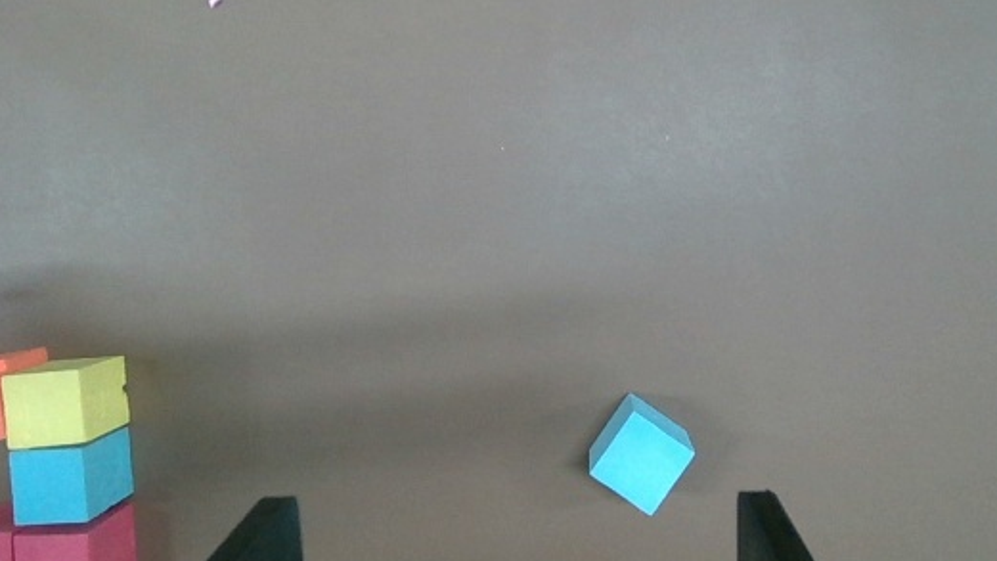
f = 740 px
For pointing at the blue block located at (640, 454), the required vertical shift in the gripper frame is down.
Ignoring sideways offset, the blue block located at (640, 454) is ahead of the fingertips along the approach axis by 0.386 m.
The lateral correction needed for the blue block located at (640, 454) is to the right.
